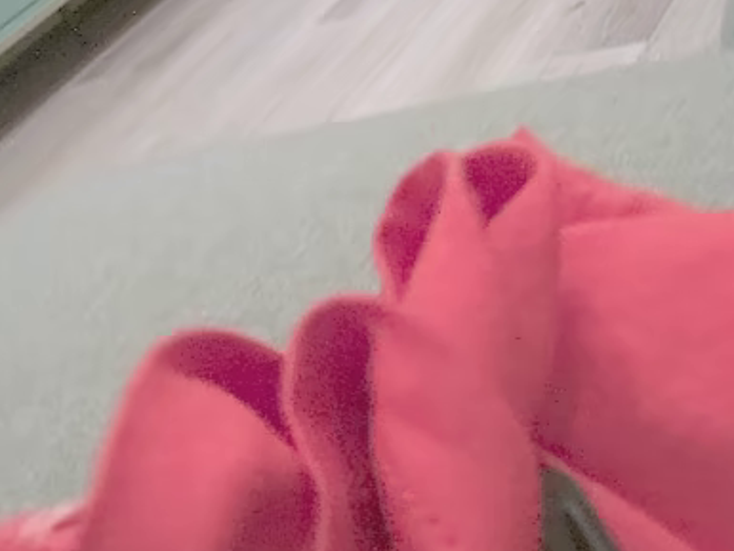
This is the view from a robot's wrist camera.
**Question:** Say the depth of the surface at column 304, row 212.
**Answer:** Somewhere near 32.8cm.

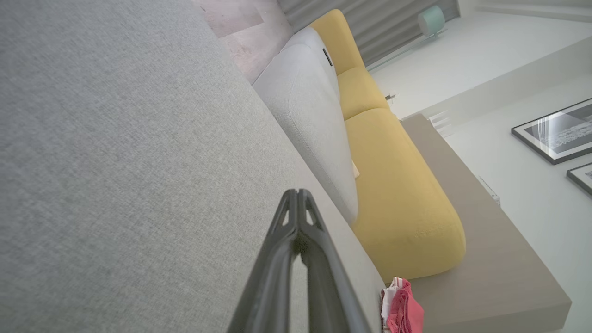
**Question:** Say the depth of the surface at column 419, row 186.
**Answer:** Somewhere near 93.2cm.

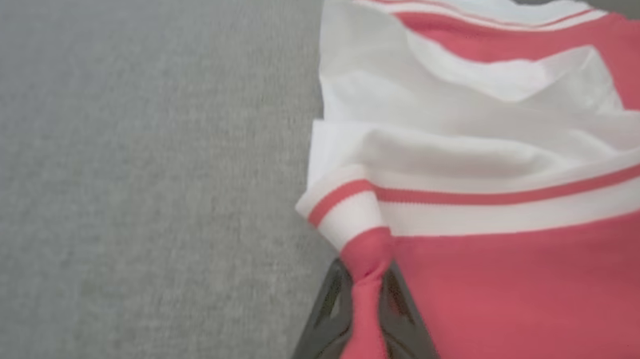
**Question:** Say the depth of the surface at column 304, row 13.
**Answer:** Somewhere near 23.2cm.

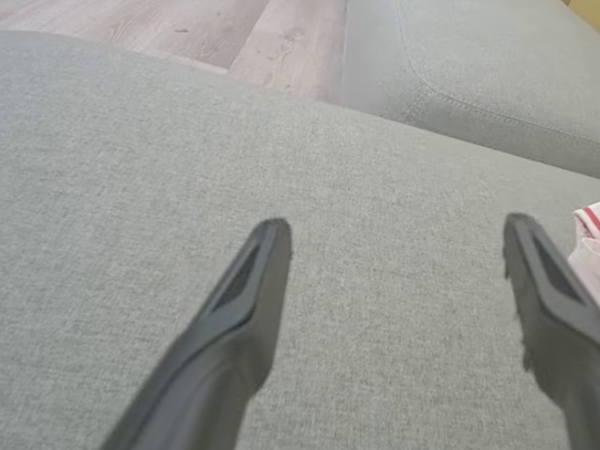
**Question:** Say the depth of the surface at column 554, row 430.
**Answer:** Somewhere near 22.0cm.

